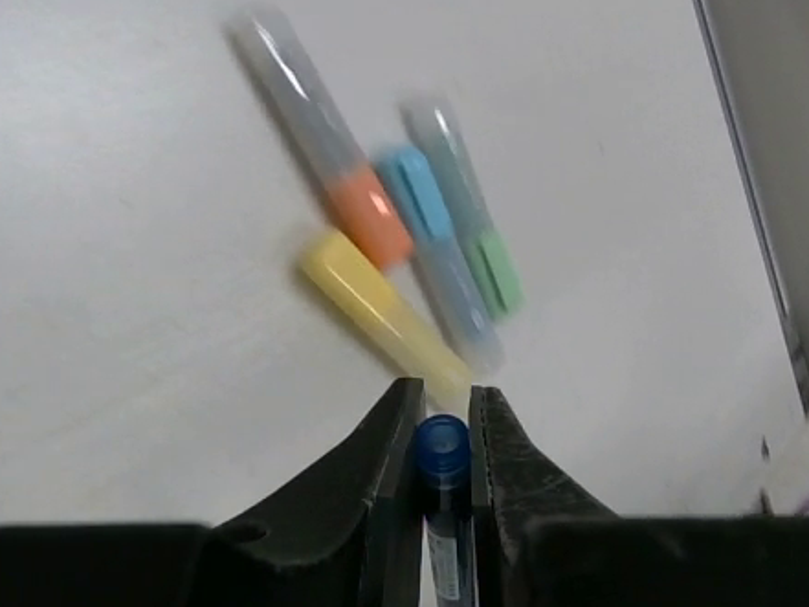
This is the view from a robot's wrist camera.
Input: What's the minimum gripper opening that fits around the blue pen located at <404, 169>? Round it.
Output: 1 inch
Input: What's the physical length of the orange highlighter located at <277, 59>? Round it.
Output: 5 inches
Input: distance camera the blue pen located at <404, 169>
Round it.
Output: 13 inches
